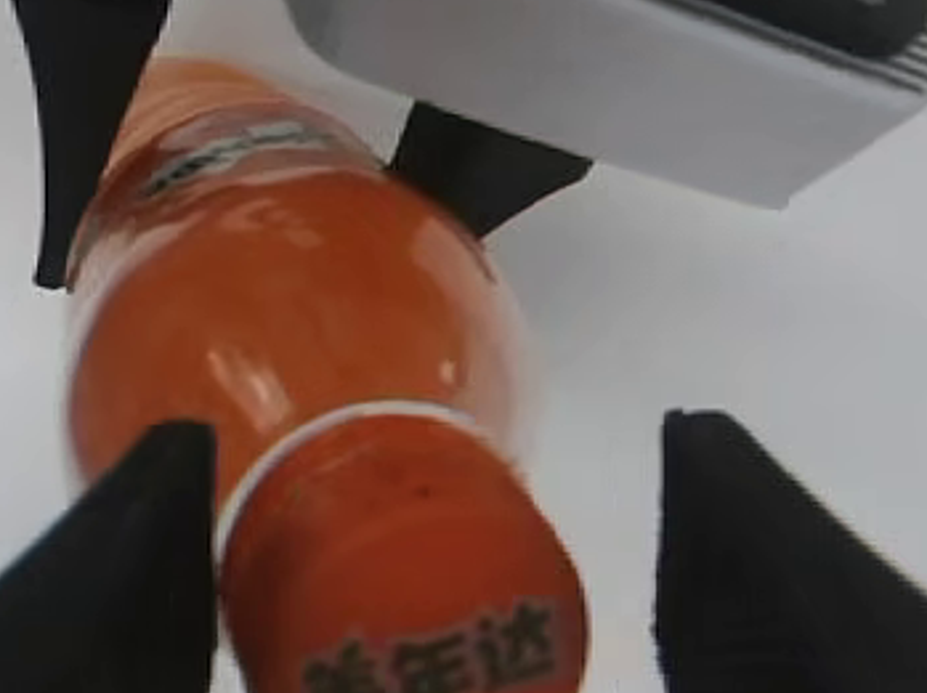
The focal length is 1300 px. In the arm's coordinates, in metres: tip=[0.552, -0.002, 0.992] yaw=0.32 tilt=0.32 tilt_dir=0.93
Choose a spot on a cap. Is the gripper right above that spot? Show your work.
Cap: at (405, 601)
Spot straight below the gripper: (442, 521)
Gap right in the image ≈ -0.007 m
Gap up in the image ≈ 0.001 m
Image right, in the arm's axes = (cos(yaw), sin(yaw)) = (cos(0.32), sin(0.32)) = (0.949, 0.315)
Image up, in the arm's axes = (-sin(yaw), cos(yaw)) = (-0.315, 0.949)
Move = gap right × image right + gap up × image up = -0.007 × (0.949, 0.315) + 0.001 × (-0.315, 0.949) = (-0.007, -0.001) m
New position = tip + move = (0.552, -0.002) + (-0.007, -0.001) = (0.545, -0.003) m
Distance to move = √((-0.007)² + (-0.001)²) = 0.007 m
Lined up (within 0.02 m)? 0.007 < 0.02, so yes
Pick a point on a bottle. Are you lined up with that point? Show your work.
Bottle: at (269, 290)
Spot straight below the gripper: (442, 521)
Gap right in the image ≈ -0.010 m
Gap up in the image ≈ 0.013 m
Image right, in the arm's axes = (cos(yaw), sin(yaw)) = (cos(0.32), sin(0.32)) = (0.949, 0.315)
Image up, in the arm's axes = (-sin(yaw), cos(yaw)) = (-0.315, 0.949)
Move = gap right × image right + gap up × image up = -0.010 × (0.949, 0.315) + 0.013 × (-0.315, 0.949) = (-0.014, 0.009) m
New position = tip + move = (0.552, -0.002) + (-0.014, 0.009) = (0.538, 0.007) m
Distance to move = √((-0.014)² + 0.009²) = 0.017 m
Lined up (within 0.02 m)? 0.017 < 0.02, so yes
